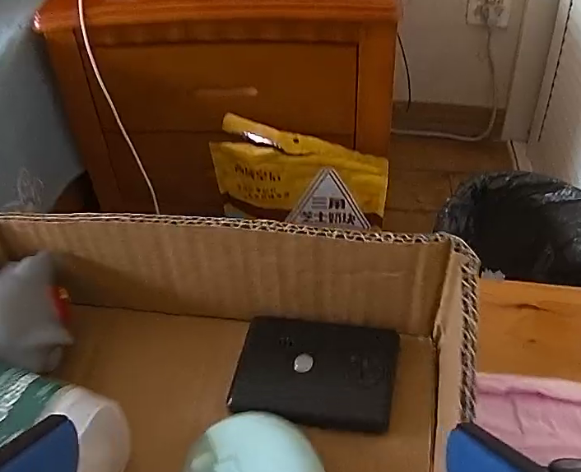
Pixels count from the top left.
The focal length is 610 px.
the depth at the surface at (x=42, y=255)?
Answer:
The depth is 26.6 centimetres.
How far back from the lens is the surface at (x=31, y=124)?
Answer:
Roughly 79.5 centimetres from the viewpoint.
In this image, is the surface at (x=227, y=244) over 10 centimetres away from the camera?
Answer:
yes
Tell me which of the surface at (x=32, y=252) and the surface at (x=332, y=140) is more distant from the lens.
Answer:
The surface at (x=332, y=140) is farther.
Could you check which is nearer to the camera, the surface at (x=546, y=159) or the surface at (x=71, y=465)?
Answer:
The surface at (x=71, y=465) is nearer.
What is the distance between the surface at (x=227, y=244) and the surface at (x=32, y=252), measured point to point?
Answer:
Just about 9.7 centimetres.
